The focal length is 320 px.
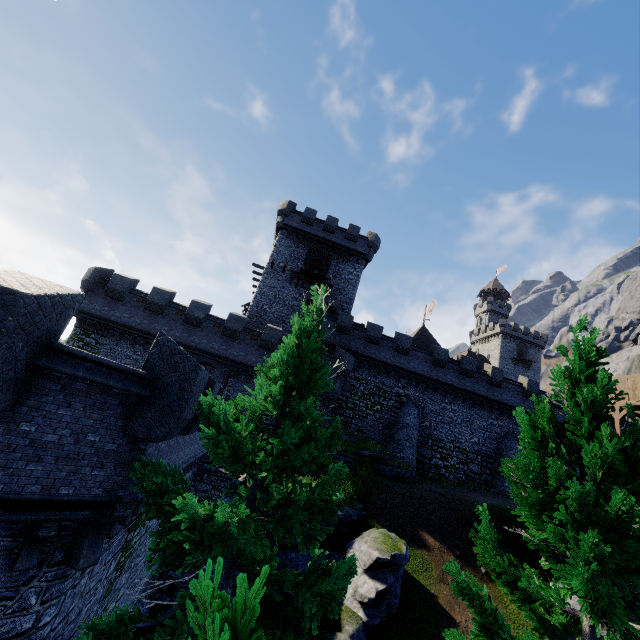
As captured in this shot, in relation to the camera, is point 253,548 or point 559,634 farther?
point 559,634

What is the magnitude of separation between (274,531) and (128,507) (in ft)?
11.0

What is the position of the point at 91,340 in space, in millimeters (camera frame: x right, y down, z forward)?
(-16714, 1499, 23406)

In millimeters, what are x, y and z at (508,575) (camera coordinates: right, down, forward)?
(3376, 4575, 5730)

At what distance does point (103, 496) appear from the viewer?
6453 mm

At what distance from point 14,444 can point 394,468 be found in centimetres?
2168

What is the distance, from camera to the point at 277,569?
40.3ft

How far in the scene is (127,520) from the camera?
8758 mm

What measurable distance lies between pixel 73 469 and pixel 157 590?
2010cm

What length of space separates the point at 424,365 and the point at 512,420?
10.4 m

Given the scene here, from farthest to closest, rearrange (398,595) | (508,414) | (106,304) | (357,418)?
(508,414) → (357,418) → (106,304) → (398,595)

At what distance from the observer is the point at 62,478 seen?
19.4 feet

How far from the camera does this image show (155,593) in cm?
1950

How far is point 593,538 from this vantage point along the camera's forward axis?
14.2 feet

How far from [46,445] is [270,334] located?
1947cm

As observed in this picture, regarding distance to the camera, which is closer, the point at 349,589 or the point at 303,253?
the point at 349,589

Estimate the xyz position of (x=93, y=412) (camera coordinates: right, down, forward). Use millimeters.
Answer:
(-4440, 1813, 6273)

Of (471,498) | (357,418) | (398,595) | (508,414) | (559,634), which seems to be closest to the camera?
(559,634)

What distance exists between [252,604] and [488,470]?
33446mm

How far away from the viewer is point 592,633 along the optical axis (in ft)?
16.3

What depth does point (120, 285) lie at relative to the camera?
24.0 metres

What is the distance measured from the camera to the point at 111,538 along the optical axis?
28.0 ft
